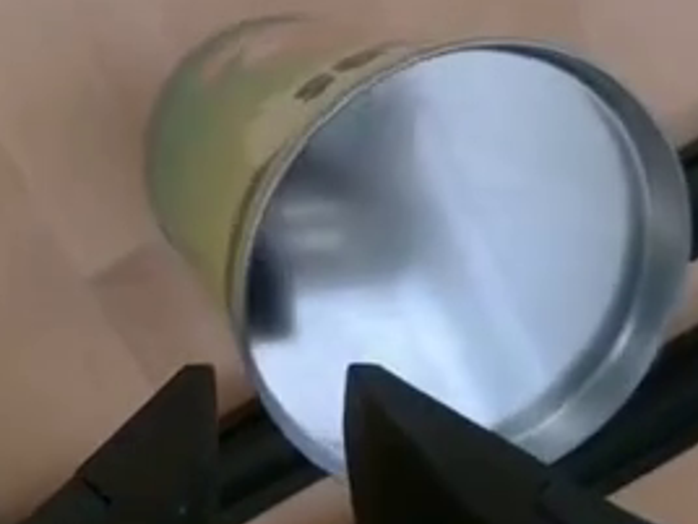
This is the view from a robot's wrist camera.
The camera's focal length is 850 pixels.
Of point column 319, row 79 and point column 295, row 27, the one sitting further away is point column 295, row 27.
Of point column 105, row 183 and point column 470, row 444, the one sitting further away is point column 105, row 183.
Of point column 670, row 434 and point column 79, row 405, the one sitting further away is point column 670, row 434.
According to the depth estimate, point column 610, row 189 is 0.139m from the camera.
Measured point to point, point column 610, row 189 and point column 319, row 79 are 0.049m apart.
